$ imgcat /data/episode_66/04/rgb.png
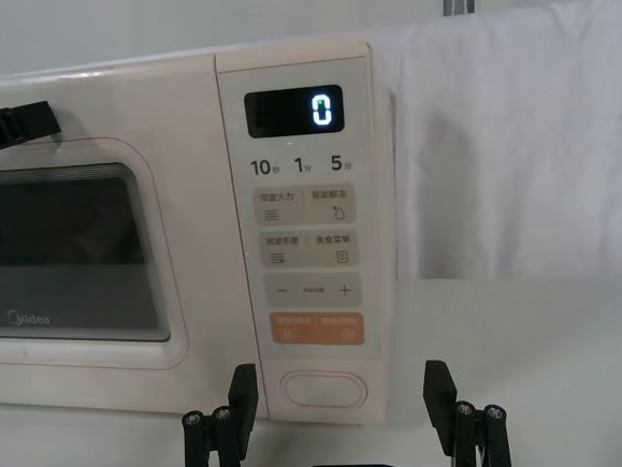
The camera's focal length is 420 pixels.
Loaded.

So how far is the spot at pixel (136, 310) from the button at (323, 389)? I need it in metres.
0.137
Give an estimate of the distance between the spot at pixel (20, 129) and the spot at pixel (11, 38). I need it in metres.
0.700
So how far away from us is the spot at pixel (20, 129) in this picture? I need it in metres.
0.226
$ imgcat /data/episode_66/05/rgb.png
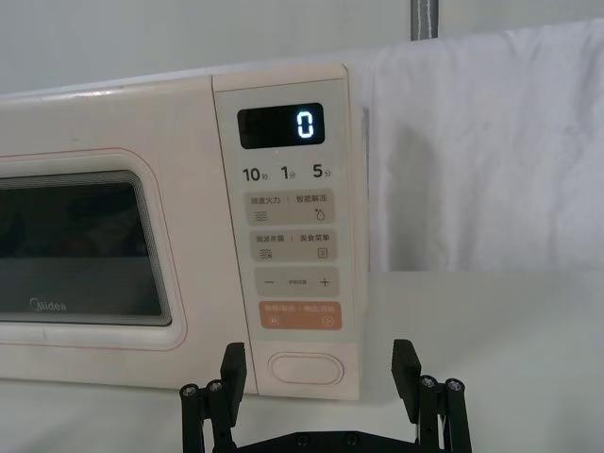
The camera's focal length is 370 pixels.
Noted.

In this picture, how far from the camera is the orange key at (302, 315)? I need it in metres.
0.261
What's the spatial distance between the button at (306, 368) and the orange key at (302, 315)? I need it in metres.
0.046
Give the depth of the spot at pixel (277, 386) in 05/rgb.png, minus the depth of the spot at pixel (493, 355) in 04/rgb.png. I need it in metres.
-0.073
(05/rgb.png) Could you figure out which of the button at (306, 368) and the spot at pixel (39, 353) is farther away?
spot at pixel (39, 353)
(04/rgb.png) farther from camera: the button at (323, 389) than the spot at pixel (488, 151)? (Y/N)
N
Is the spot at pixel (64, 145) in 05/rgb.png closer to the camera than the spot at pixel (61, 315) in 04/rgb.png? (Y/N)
Y
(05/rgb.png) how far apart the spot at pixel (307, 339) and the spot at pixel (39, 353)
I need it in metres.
0.239
